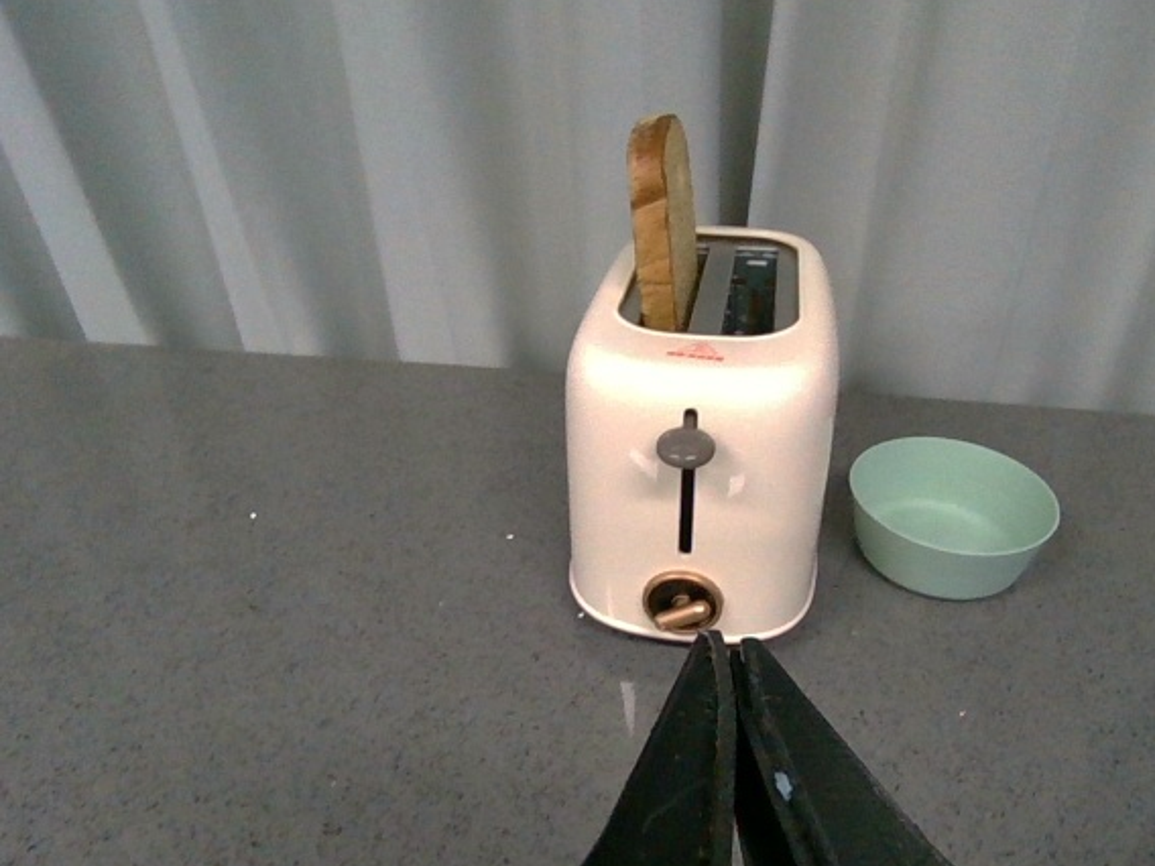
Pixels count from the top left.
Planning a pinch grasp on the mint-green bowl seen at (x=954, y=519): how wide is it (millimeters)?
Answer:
114
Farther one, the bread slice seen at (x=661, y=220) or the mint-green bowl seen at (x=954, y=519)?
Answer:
mint-green bowl
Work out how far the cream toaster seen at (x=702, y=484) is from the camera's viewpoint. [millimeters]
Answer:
358
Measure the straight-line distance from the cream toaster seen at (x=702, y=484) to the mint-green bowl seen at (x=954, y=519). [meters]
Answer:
0.246
